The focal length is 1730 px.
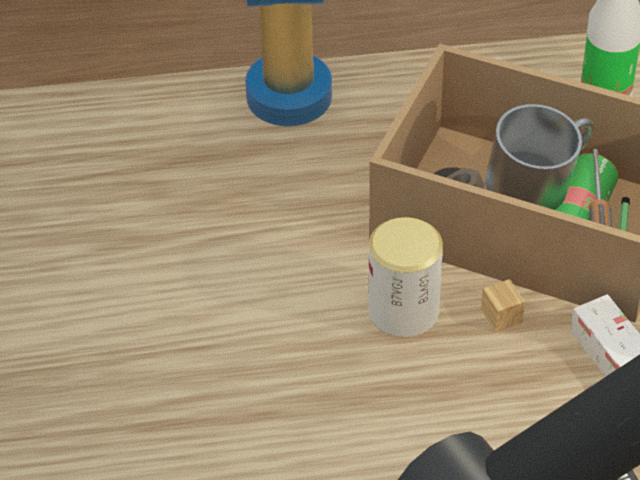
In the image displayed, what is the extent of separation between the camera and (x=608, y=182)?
6.133 feet

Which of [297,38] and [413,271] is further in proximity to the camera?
[297,38]

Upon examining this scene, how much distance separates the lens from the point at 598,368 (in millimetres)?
1756

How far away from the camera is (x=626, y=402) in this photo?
1.281m

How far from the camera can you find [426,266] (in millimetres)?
1710

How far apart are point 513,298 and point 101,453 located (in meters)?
0.446

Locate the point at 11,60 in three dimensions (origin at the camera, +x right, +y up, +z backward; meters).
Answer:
(-0.544, 0.316, -3.044)

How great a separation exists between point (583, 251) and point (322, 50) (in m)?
1.366

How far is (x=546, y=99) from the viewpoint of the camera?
1.893 metres

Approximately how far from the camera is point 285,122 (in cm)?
199.2

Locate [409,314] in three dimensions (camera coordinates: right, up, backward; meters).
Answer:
(0.091, -0.076, -1.755)

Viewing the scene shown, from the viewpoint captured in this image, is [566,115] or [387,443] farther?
[566,115]

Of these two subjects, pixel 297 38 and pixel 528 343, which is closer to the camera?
pixel 528 343

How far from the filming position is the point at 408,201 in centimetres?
181.0

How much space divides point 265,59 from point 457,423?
0.504 m

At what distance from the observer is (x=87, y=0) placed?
10.337ft

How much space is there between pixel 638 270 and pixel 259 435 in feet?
1.360
